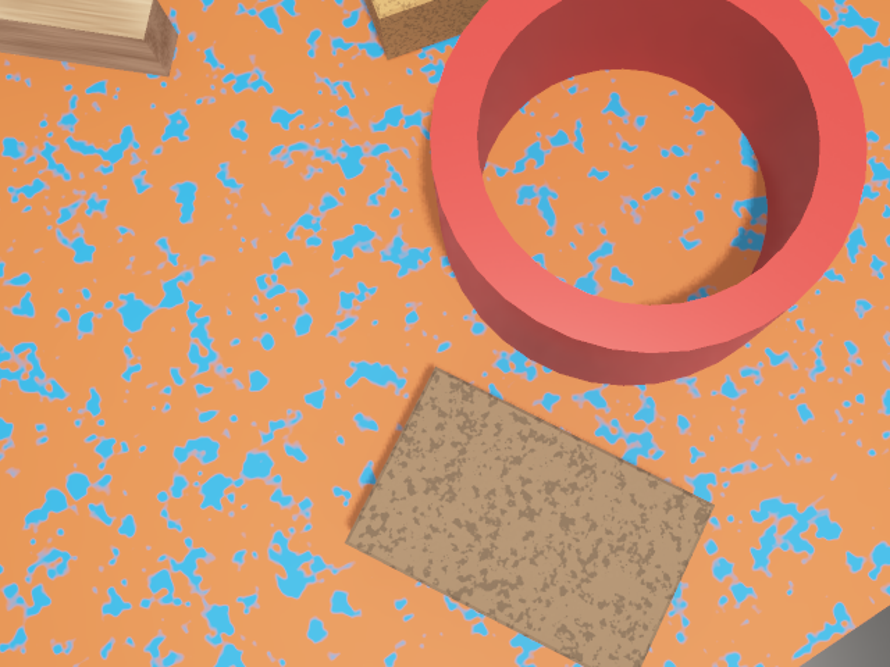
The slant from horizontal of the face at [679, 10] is 90°.
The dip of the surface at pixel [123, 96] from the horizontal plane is 0°.
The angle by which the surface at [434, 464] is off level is 0°.
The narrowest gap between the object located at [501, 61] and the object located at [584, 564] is 1.6 centimetres.
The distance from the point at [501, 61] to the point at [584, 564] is 11.5 centimetres.
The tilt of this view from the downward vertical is 11°.
